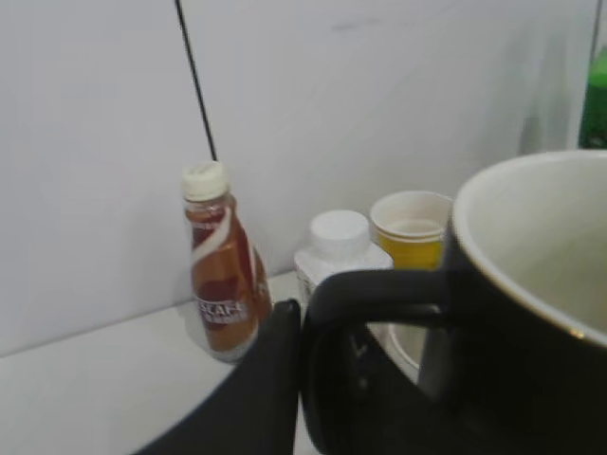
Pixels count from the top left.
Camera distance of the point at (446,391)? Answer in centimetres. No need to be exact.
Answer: 10 centimetres
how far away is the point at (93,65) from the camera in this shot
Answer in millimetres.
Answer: 353 millimetres
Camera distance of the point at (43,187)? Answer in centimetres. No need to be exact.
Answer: 38 centimetres
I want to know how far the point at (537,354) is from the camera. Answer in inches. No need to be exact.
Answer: 3 inches
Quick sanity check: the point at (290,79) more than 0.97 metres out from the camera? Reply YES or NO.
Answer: NO
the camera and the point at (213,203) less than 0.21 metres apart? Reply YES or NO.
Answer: NO
